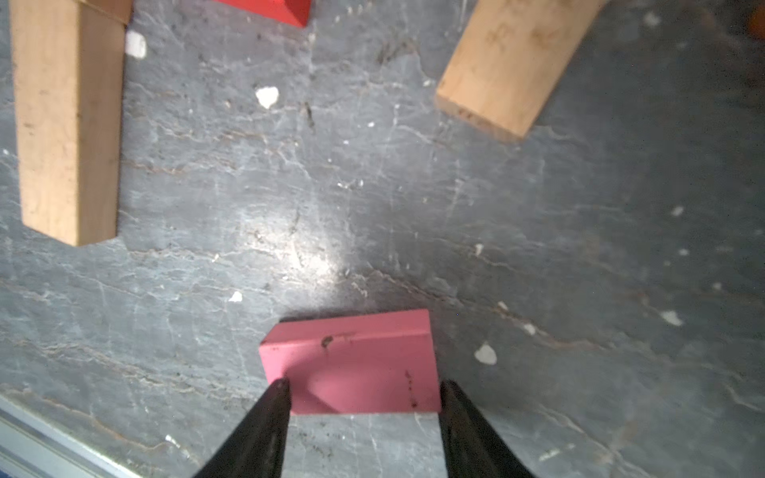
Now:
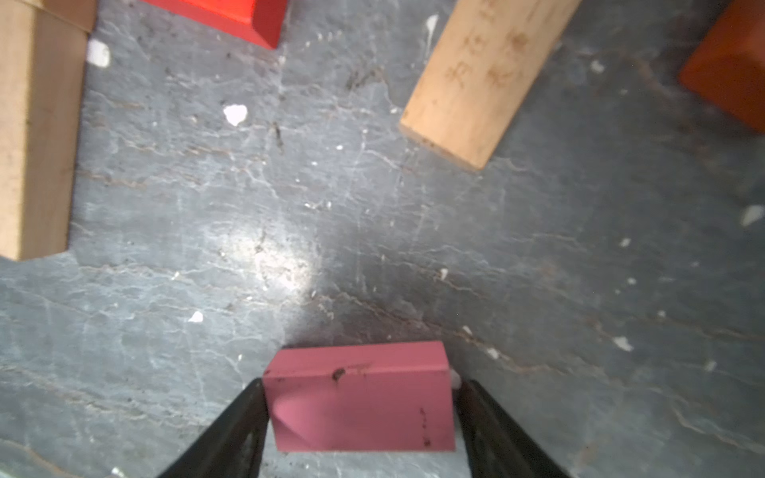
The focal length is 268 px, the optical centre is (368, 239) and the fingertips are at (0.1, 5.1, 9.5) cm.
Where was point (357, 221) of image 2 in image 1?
[390, 199]
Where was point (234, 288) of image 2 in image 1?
[270, 269]
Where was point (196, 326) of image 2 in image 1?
[236, 305]
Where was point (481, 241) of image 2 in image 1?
[518, 215]
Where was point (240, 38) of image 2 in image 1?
[270, 18]
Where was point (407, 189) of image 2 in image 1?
[440, 164]
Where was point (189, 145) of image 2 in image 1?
[223, 131]
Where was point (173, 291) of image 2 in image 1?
[213, 273]
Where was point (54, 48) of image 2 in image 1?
[97, 42]
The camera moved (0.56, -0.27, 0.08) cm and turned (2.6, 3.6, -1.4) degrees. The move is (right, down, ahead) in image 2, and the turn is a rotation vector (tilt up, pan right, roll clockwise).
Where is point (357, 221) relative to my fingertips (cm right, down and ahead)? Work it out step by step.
Same point in image 1: (390, 199)
Lens distortion: small
With the camera's turn undone = (390, 199) rotated by (-2.6, -3.6, 1.4) degrees = (374, 212)
Shift in x = 374 − 357 = 17 px
Pixels from centre = 374 − 368 = 6 px
Depth = (focal length × move right − pixels from centre × move ahead) ÷ shift = (268 × 0.56 − 6 × 0.08) ÷ 17 = (150.08 − 0.48) ÷ 17 = 149.6 ÷ 17 = 8.8 cm
Right of the camera = (x − centre x) × depth ÷ focal length = (357 − 368) × 8.8 ÷ 268 = -0.4 cm
Down from the camera = (y − centre y) × depth ÷ focal length = (221 − 239) × 8.8 ÷ 268 = -0.6 cm
Offset = (right, down, depth) − fingertips = (-0.4, -0.6, 8.8) − (0.1, 5.1, 9.5) = (-0.5, -5.7, -0.7) cm
Between the fingers? no
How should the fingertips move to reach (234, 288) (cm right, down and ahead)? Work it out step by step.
Same point in image 1: (270, 269)
Lens distortion: small
With the camera's turn undone = (270, 269) rotated by (-2.6, -3.6, 1.4) degrees = (249, 280)
Shift in x = 249 − 234 = 15 px
Pixels from centre = 249 − 368 = -119 px
Depth = (focal length × move right − pixels from centre × move ahead) ÷ shift = (268 × 0.56 − (-119) × 0.08) ÷ 15 = (150.08 − (-9.52)) ÷ 15 = 159.6 ÷ 15 = 10.6 cm
Right of the camera ≈ -5.3 cm
Down from the camera ≈ 1.8 cm
Offset = (right, down, depth) − fingertips = (-5.3, 1.8, 10.6) − (0.1, 5.1, 9.5) = (-5.4, -3.3, 1.1) cm
Between the fingers? no
